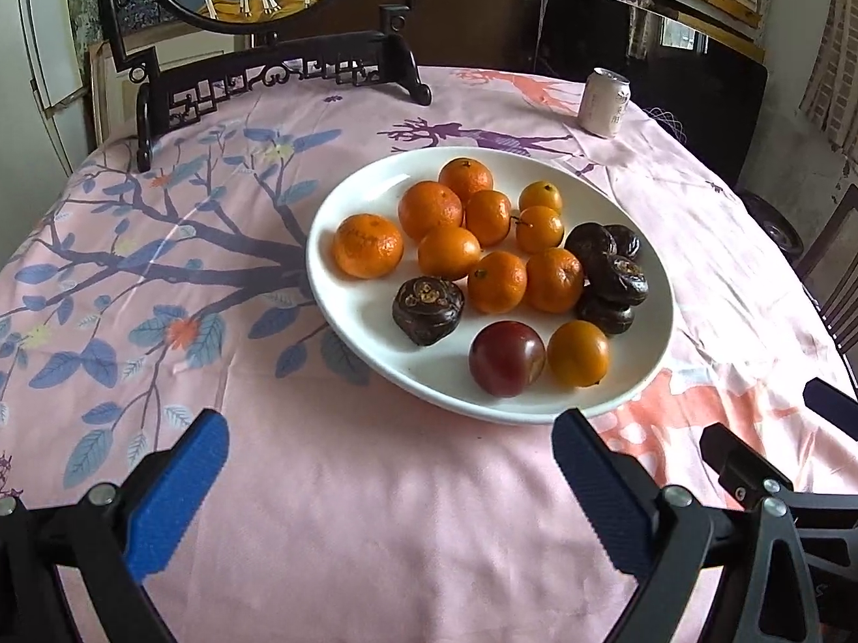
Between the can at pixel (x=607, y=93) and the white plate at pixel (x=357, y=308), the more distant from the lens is the can.
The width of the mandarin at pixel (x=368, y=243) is 4cm.
